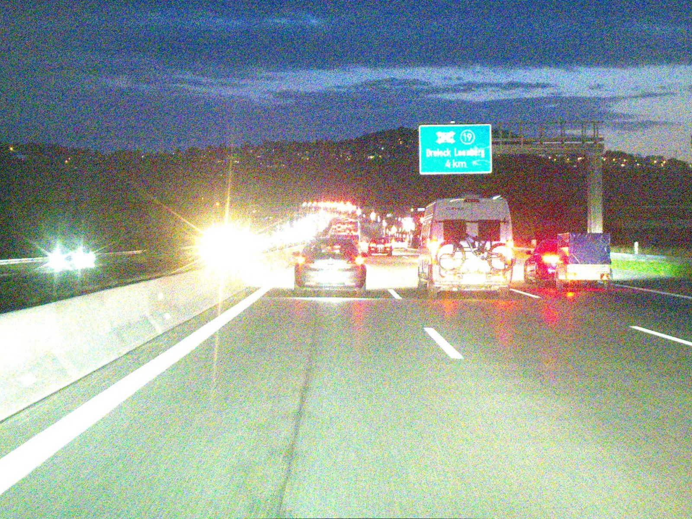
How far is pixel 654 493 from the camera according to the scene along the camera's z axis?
29.5 feet

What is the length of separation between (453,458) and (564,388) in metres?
5.07

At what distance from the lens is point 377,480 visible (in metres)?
9.41

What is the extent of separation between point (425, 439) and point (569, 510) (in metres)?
3.03

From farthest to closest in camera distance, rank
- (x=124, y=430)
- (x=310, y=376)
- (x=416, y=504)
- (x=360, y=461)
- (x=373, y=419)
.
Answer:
(x=310, y=376) > (x=373, y=419) > (x=124, y=430) > (x=360, y=461) > (x=416, y=504)

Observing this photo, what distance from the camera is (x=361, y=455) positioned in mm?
10431

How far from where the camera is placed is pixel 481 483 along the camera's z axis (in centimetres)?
924

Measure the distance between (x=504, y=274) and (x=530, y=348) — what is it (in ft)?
47.4

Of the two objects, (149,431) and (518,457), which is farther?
(149,431)

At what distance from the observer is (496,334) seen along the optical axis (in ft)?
77.4

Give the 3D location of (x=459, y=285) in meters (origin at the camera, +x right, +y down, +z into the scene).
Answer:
(2.64, 0.61, 34.57)

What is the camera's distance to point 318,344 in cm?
2097

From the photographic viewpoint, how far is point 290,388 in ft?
49.2

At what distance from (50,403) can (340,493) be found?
16.2ft

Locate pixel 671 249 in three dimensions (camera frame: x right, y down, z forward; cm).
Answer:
(1418, -42, 6441)

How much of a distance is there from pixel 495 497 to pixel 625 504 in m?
0.76

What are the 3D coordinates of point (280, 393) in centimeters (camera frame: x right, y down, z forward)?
(-64, 130, 1443)

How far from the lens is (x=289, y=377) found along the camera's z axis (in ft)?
53.1

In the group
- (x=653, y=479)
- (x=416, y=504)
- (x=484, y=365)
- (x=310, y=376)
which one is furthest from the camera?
(x=484, y=365)

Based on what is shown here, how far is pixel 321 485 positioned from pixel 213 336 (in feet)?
44.6

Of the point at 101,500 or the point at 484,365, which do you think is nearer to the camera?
the point at 101,500

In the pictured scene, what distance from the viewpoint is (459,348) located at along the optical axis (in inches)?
799

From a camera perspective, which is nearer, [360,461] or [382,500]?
[382,500]
